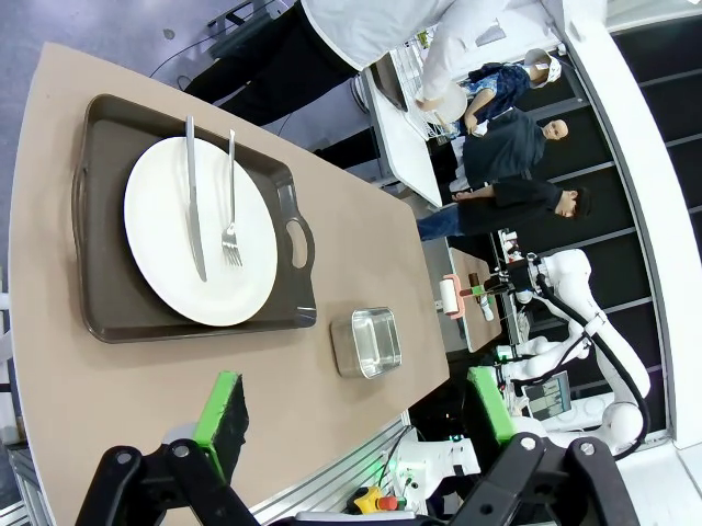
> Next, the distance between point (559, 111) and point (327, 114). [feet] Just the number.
8.8
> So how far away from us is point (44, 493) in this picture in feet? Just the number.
0.8
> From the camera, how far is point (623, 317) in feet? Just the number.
11.7
